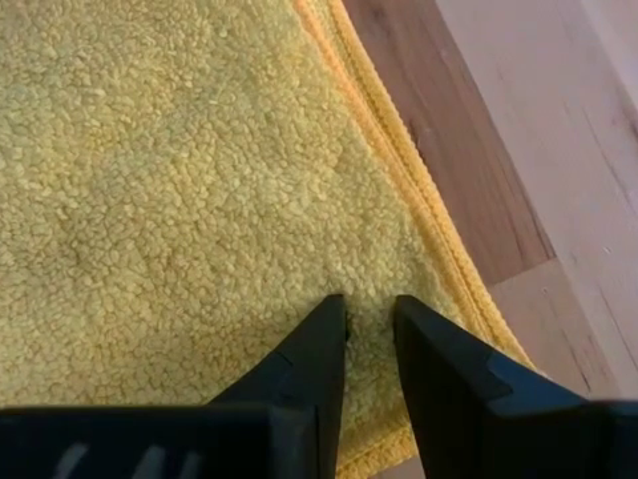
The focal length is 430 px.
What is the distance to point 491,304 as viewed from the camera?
0.334ft

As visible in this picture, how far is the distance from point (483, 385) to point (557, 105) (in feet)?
0.27

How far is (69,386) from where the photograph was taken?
0.10 meters

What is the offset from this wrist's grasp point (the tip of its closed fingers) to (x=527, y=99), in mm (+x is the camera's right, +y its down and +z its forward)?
(40, -55, 0)

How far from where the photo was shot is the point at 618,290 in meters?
0.11

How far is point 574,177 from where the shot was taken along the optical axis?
0.11 metres

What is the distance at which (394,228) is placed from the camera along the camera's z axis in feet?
0.34

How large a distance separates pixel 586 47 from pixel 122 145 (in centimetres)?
12.2

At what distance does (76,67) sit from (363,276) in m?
0.09

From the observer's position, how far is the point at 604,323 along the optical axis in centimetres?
10.5

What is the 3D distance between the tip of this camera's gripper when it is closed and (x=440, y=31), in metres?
0.07

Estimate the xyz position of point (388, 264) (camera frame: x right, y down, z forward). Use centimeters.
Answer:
(1.7, 0.6, 10.4)

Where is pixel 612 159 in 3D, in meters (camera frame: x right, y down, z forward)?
(0.076, -0.021, 0.109)

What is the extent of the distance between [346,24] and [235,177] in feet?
0.15

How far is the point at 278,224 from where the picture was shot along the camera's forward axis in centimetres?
10.5

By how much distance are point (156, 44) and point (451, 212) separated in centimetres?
8.5

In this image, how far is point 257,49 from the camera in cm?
10.9

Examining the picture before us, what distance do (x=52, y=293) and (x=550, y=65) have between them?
0.14 meters

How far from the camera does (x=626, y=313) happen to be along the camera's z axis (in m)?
0.11

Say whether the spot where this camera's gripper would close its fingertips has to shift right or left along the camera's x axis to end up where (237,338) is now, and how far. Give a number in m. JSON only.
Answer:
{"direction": "left", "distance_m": 0.033}

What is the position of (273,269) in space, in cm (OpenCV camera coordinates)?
(-1.1, 0.7, 10.4)
